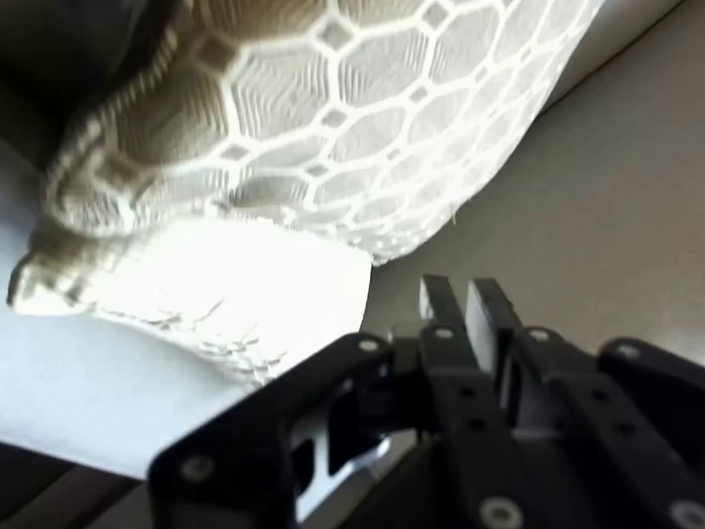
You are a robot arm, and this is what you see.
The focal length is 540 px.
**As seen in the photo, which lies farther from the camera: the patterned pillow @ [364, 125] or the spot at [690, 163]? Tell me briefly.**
The spot at [690, 163].

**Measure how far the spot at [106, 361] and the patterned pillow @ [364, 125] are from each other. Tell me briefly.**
425 mm or so.

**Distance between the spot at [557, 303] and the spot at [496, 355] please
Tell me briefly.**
599 mm or so.

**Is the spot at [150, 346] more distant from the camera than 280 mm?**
Yes

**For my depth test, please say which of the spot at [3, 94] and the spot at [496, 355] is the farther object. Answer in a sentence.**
The spot at [3, 94] lies farther out.

